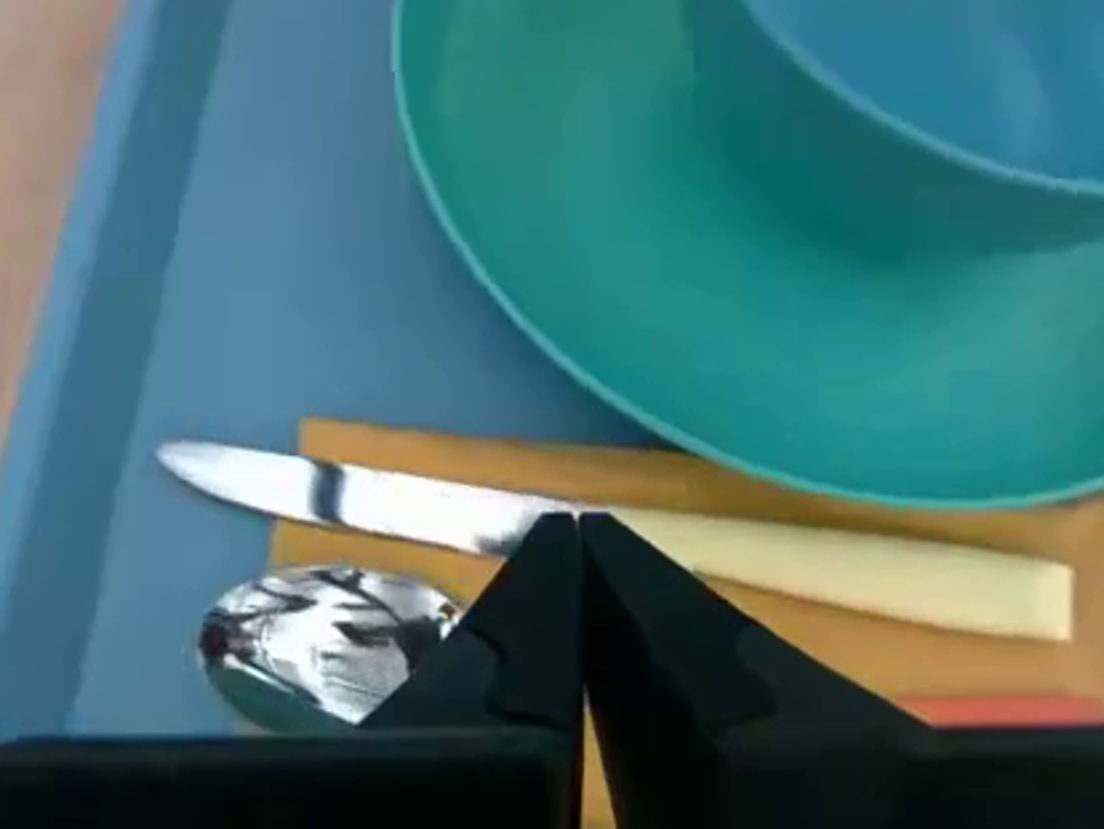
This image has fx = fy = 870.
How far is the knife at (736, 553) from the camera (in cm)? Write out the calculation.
Physical span ≈ 21.3 cm
Opposite edges: (164, 465), (1071, 605)
Span in the image = sqrt((1071 - 164)^2 + (605 - 465)^2) = 918 px
Depth = focal length * physical span / span in the image = 870 * 21.3 / 918 = 20.2 cm
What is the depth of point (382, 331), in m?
0.231
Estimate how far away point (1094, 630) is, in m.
0.192
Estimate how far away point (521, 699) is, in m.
0.062
